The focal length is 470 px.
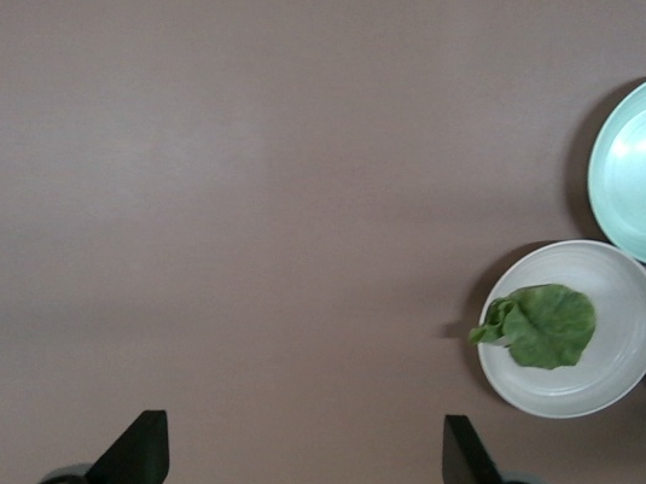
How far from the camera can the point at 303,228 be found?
1.630 feet

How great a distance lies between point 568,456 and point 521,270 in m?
0.24

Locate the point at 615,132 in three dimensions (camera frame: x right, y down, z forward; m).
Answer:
(0.294, -0.111, 0.465)

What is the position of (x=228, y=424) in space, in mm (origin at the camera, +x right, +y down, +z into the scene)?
(-108, 209, 528)

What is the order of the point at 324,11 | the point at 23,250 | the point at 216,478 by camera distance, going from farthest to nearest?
the point at 216,478 → the point at 23,250 → the point at 324,11

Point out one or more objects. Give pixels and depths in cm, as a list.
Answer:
- beige-pink plate (622, 353): 49.5 cm
- lettuce (540, 324): 48.8 cm

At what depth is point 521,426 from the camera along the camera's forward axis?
20.66 inches

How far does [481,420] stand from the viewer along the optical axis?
0.52 metres

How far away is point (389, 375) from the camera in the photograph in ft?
1.70

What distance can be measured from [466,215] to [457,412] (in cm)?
22.5

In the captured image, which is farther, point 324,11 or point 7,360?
point 7,360

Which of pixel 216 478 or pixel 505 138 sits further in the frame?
pixel 216 478

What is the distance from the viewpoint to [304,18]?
18.44 inches

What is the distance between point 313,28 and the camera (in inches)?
18.49

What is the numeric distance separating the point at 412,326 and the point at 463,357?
0.07m

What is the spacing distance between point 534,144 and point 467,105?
8.1 cm

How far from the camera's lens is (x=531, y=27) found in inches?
18.35

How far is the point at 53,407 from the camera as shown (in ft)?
1.73
